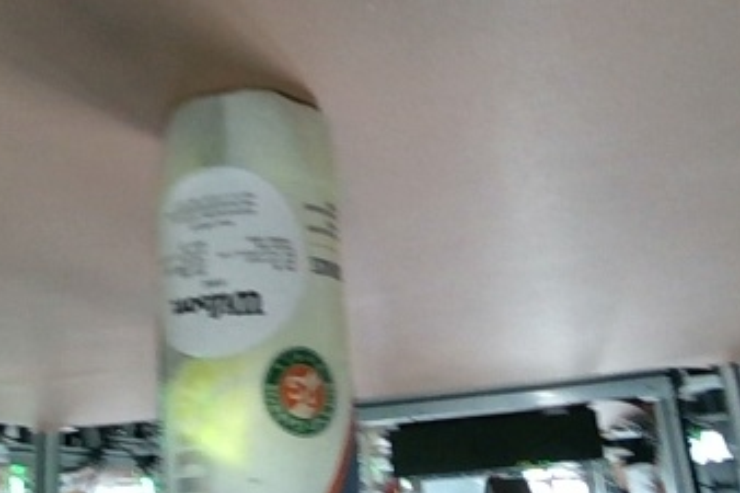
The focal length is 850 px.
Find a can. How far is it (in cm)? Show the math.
Pixel: (252, 373)
Edge pixels: (163, 400), (351, 390)
Span in the image = sqrt((351 - 163)^2 + (400 - 390)^2) = 188 px
True span ≈ 6.8 cm
Depth = focal length * true span / span in the image = 850 * 6.8 / 188 = 30.7 cm
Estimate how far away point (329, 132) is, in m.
0.372
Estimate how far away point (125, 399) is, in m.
1.218
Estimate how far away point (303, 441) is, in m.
0.290
